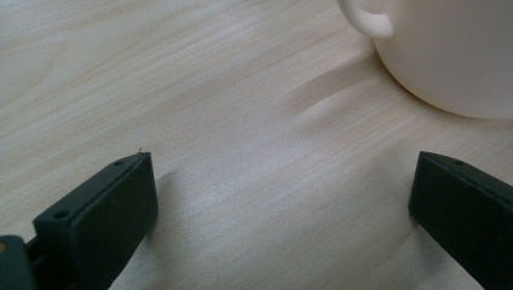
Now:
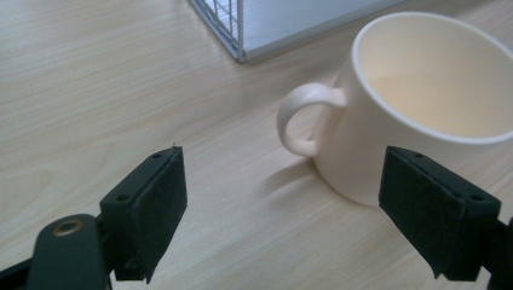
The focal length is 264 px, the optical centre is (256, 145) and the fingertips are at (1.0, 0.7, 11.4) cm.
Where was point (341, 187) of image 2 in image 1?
[428, 94]
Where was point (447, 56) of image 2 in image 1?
out of view
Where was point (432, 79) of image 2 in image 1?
out of view
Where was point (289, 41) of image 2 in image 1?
out of view
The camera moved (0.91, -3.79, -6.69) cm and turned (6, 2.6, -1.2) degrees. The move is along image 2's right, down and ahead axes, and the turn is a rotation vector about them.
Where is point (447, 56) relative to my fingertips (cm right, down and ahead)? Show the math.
In image 1: out of view, so can't triangulate
Estimated depth ≈ 15.3 cm
Right of the camera = (x - centre x) * depth / focal length = (447 - 256) * 15.3 / 264 = 11.1 cm
Down from the camera = (y - centre y) * depth / focal length = (56 - 145) * 15.3 / 264 = -5.2 cm
From the fingertips = (right, down, depth) - fingertips = (11.1, -5.2, 15.3) - (1.0, 0.7, 11.4) = (10.1, -5.9, 3.9) cm
Is that point where the fingertips would close? no
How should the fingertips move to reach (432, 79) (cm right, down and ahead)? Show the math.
In image 1: out of view, so can't triangulate
Estimated depth ≈ 16.4 cm
Right of the camera ≈ 11.1 cm
Down from the camera ≈ -4.2 cm
From the fingertips = (right, down, depth) - fingertips = (11.1, -4.2, 16.4) - (1.0, 0.7, 11.4) = (10.1, -4.9, 5.0) cm
Is that point where the fingertips would close? no
